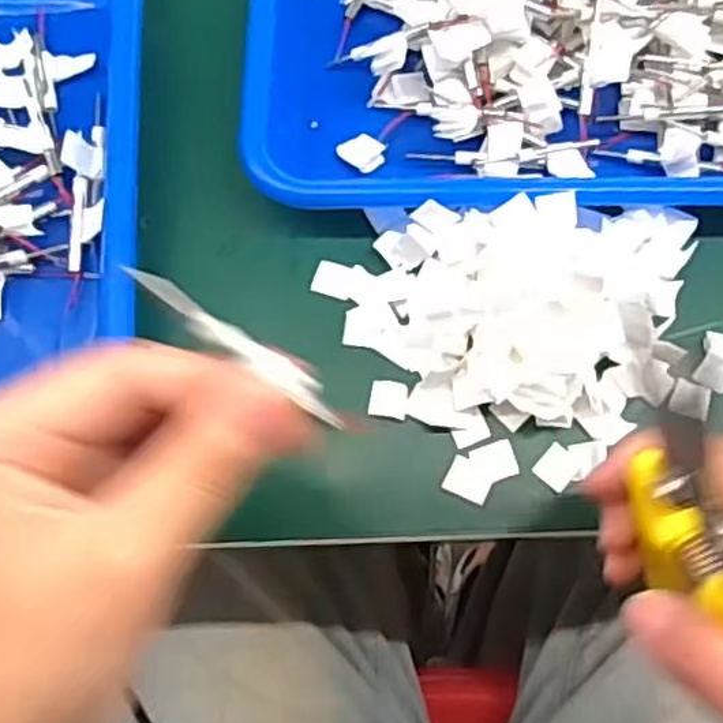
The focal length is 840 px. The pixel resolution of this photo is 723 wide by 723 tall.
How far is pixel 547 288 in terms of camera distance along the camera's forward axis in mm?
322

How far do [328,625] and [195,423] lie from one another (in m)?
0.31

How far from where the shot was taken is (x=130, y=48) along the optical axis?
1.156ft

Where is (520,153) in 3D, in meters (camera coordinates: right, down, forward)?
(0.069, -0.090, 0.348)

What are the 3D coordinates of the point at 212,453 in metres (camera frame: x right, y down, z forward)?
(-0.035, 0.021, 0.207)

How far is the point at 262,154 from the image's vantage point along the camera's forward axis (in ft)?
1.10

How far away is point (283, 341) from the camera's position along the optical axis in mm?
340

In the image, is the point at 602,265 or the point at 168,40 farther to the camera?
the point at 168,40

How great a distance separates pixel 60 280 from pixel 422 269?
0.484 feet

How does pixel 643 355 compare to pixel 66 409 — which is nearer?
pixel 66 409

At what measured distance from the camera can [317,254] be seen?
351mm

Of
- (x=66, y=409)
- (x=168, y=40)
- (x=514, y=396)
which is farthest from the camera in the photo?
(x=168, y=40)

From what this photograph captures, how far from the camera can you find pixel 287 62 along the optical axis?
35.8 centimetres

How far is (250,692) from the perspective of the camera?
460mm

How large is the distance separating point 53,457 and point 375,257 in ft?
0.56

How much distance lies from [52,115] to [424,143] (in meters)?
0.16

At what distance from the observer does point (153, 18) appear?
15.22 inches

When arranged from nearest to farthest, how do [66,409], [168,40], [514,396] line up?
[66,409]
[514,396]
[168,40]

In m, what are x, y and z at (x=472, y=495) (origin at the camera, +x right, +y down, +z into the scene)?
(0.043, 0.049, 0.321)

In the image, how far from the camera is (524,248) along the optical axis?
1.058 ft

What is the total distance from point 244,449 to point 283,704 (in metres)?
0.30

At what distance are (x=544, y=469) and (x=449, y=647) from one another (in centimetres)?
46.5
